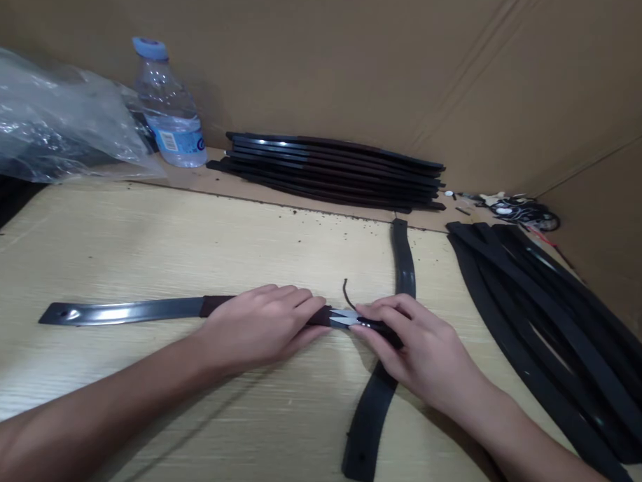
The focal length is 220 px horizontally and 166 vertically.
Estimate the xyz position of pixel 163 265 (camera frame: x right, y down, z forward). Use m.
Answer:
(-0.196, 0.041, 0.274)

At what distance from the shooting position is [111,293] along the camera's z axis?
0.789 ft

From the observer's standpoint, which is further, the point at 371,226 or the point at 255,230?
the point at 371,226

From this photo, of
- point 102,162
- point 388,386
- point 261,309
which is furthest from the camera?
point 102,162

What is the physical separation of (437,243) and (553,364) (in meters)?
0.245

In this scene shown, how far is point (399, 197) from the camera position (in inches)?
16.41

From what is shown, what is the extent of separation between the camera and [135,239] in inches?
11.50

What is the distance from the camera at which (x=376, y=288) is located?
0.307m

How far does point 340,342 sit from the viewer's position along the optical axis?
0.251m

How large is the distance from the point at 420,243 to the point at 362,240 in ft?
0.360

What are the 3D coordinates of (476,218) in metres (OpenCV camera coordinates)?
(0.333, -0.065, 0.476)

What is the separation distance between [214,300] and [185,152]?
0.330 metres

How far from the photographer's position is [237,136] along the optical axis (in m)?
0.388

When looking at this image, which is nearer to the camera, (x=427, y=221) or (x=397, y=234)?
(x=397, y=234)

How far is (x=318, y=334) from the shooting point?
23.1cm

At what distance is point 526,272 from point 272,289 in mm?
402

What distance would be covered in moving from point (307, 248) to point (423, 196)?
0.895ft

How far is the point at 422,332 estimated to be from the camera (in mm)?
181

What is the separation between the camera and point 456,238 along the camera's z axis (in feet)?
1.325

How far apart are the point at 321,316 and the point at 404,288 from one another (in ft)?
0.457

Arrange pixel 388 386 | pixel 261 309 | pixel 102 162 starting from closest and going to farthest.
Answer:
pixel 261 309 < pixel 388 386 < pixel 102 162

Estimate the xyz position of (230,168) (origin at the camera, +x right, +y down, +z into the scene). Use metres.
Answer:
(-0.167, -0.178, 0.411)

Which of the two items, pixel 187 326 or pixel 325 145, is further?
pixel 325 145
